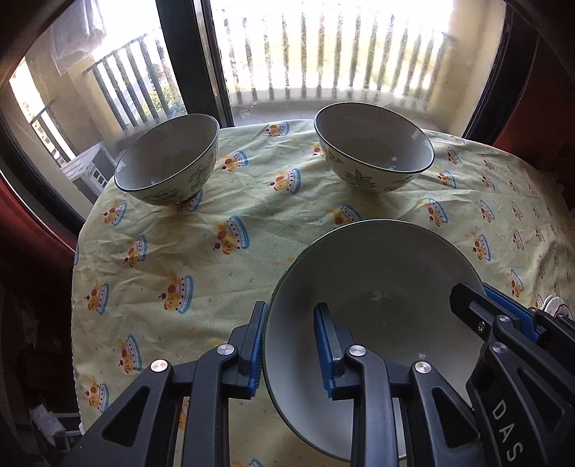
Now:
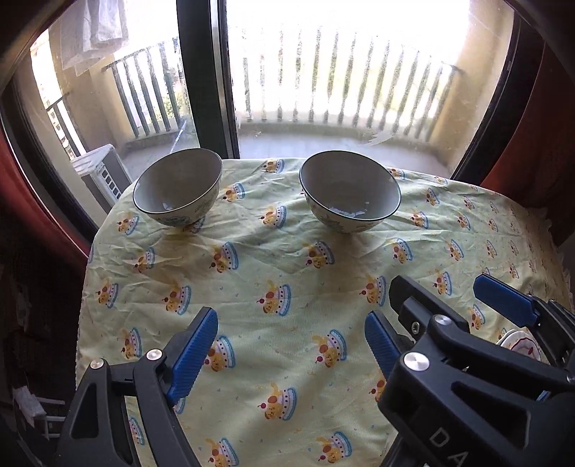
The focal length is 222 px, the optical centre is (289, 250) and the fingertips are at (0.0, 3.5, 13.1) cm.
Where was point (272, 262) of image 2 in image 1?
[292, 235]
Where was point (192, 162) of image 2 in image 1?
[182, 132]
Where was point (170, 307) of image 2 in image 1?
[170, 305]
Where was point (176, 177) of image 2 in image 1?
[165, 151]
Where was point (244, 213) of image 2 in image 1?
[249, 181]
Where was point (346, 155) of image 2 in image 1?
[363, 107]
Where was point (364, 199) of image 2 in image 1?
[390, 154]
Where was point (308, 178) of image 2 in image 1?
[326, 131]
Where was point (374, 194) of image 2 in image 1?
[401, 148]
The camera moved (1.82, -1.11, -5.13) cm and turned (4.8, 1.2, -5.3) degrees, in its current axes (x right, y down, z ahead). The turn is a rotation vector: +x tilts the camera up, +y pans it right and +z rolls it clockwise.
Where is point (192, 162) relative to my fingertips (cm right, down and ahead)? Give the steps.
Same point in image 1: (182, 132)
Lens distortion: too large to triangulate
Depth by eye ≈ 27.7 cm
Right of the camera ≈ -13.8 cm
Down from the camera ≈ -12.6 cm
From the fingertips = (right, down, depth) − fingertips = (-13.8, -12.6, 27.7) − (0.0, 3.5, 13.1) = (-13.8, -16.1, 14.6) cm
Between the fingers? no
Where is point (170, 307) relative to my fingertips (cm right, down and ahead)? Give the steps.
Same point in image 1: (170, 305)
Lens distortion: too large to triangulate
Depth by eye ≈ 22.5 cm
Right of the camera ≈ -13.8 cm
Down from the camera ≈ 6.6 cm
From the fingertips = (right, down, depth) − fingertips = (-13.8, 6.6, 22.5) − (0.0, 3.5, 13.1) = (-13.8, 3.1, 9.4) cm
Between the fingers? no
